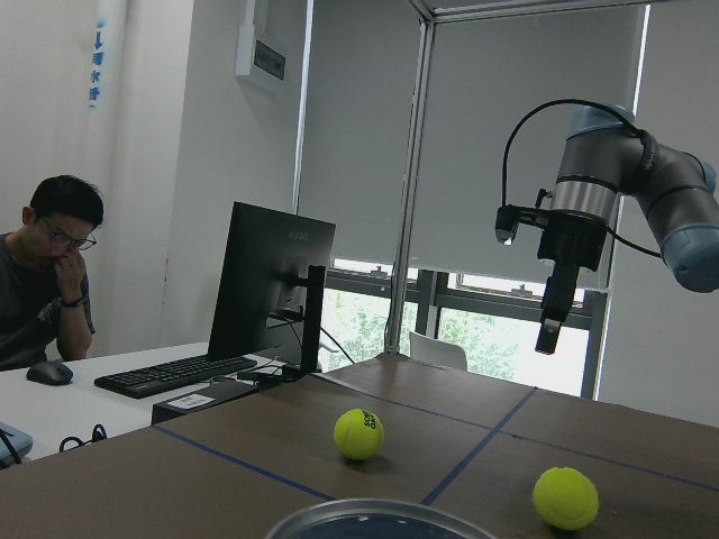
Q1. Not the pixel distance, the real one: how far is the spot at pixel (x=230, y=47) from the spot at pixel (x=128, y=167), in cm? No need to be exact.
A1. Roughly 75 centimetres

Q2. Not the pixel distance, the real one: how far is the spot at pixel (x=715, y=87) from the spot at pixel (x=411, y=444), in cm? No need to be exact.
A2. Roughly 217 centimetres

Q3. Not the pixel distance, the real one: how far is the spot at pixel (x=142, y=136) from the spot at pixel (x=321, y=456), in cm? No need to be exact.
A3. Roughly 207 centimetres

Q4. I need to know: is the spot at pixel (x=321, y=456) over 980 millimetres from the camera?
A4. No

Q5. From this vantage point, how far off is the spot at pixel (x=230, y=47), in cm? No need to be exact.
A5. Roughly 248 centimetres

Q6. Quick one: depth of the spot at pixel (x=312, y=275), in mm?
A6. Roughly 1232 millimetres

